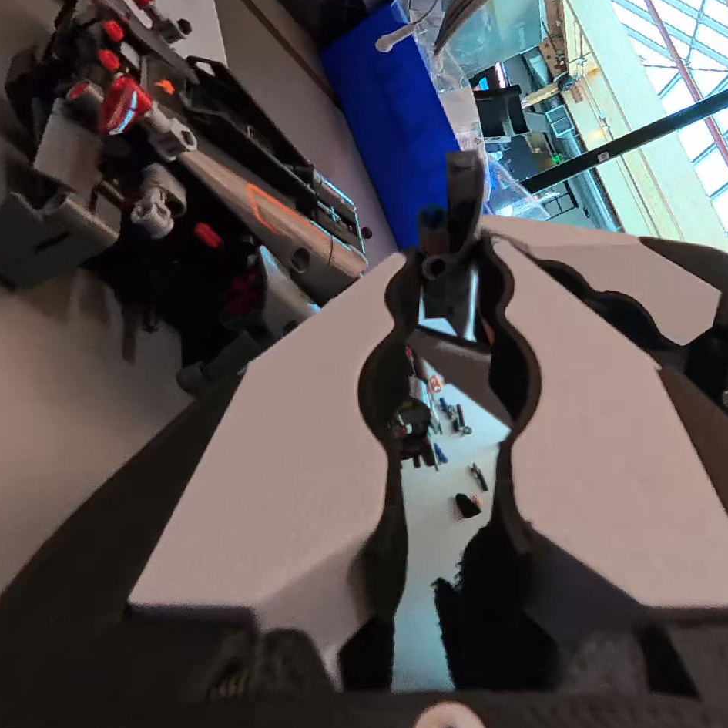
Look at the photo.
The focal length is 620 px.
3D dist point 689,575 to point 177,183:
174 millimeters.
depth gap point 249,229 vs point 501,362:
104 millimeters.
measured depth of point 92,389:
191 millimeters.
